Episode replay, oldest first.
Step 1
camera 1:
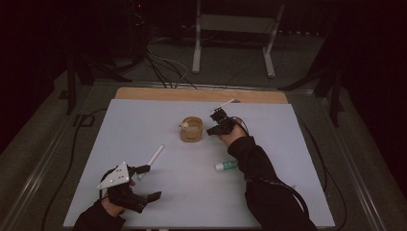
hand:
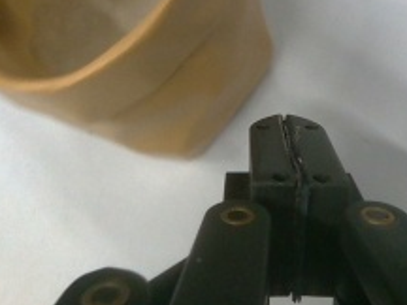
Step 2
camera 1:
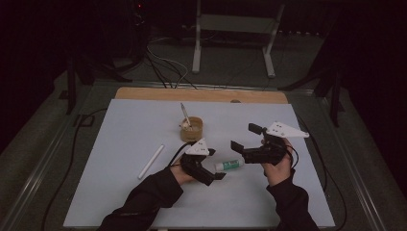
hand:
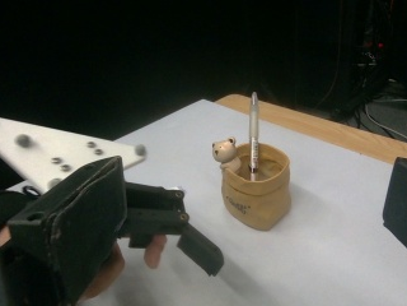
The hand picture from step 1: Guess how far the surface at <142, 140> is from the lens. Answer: 113 millimetres.
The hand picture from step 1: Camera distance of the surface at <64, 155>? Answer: 160 millimetres.
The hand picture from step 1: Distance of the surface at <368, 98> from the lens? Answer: 131 millimetres.
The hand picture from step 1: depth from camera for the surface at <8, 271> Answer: 156 millimetres.
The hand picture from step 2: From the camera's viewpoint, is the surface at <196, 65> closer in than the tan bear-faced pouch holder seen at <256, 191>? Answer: Nope.
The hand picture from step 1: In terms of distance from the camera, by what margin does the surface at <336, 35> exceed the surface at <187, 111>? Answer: 31 millimetres.
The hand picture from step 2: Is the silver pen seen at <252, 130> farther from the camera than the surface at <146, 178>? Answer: Nope.
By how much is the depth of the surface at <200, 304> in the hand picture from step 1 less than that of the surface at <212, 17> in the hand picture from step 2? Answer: 1210 millimetres.
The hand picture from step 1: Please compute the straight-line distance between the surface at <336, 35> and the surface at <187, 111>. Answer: 67 millimetres.
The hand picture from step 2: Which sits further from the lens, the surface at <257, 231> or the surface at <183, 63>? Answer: The surface at <183, 63>.
